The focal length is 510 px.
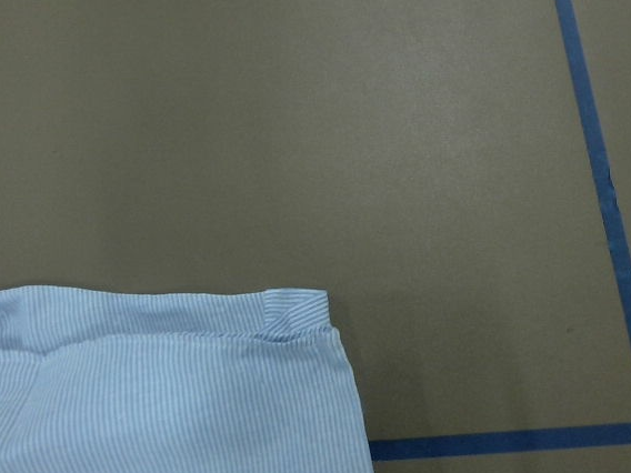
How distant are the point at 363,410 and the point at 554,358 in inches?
3.89

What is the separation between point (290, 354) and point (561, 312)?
139 millimetres

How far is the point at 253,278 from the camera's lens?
0.920 ft

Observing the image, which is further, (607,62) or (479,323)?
(607,62)

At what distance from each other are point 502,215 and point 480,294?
0.148 ft

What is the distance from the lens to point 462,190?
11.10 inches

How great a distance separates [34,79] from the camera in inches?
12.77

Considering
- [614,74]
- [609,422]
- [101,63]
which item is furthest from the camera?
[101,63]

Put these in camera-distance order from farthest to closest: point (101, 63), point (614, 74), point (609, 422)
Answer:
point (101, 63) → point (614, 74) → point (609, 422)

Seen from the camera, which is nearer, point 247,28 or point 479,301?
point 479,301

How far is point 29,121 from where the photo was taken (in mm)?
317

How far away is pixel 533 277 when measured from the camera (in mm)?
267

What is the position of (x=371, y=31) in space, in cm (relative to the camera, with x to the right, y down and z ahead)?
(3.4, -12.5, 31.2)

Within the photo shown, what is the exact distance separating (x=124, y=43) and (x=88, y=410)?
0.723ft

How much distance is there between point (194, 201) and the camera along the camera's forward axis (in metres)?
0.29

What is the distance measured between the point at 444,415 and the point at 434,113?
0.16 metres

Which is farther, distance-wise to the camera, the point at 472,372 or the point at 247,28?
the point at 247,28

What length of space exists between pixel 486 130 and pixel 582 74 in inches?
2.59

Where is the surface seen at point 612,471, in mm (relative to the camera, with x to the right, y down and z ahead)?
(140, 111, 242)

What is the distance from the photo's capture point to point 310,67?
1.016ft

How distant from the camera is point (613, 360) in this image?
0.25 metres

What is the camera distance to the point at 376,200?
285mm

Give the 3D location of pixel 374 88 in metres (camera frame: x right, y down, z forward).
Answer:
(0.035, -0.088, 0.302)
